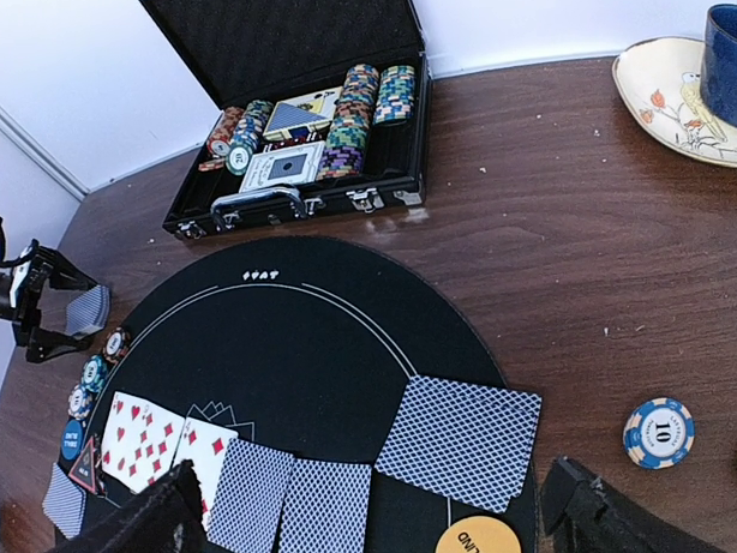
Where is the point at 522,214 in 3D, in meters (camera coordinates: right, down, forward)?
(0.119, -0.048, 0.296)

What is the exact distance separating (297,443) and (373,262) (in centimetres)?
14.9

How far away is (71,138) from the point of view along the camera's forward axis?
60.2 centimetres

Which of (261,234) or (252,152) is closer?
(261,234)

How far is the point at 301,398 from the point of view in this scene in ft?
0.929

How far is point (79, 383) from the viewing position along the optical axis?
0.399 metres

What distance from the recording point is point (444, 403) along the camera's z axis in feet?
0.791

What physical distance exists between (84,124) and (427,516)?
30.34 inches

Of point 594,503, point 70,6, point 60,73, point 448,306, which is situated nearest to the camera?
point 594,503

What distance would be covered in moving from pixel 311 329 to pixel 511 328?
14.9 centimetres

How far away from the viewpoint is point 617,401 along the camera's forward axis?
20.4cm

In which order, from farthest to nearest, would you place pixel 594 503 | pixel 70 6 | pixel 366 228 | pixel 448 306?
pixel 70 6, pixel 366 228, pixel 448 306, pixel 594 503

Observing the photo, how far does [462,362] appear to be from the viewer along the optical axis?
25.3cm

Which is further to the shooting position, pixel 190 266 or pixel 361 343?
pixel 190 266

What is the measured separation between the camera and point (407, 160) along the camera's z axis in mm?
338

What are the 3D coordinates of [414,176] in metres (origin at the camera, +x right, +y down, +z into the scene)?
(0.036, -0.078, 0.314)

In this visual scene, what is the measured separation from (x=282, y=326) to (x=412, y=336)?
4.33 inches

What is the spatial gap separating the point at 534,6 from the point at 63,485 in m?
0.735

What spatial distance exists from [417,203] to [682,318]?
0.739 feet

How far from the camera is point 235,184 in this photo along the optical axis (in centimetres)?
44.5

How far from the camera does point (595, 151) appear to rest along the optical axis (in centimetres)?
29.9

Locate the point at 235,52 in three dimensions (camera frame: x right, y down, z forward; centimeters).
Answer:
(-16.6, -28.0, 43.8)

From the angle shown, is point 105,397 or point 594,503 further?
point 105,397
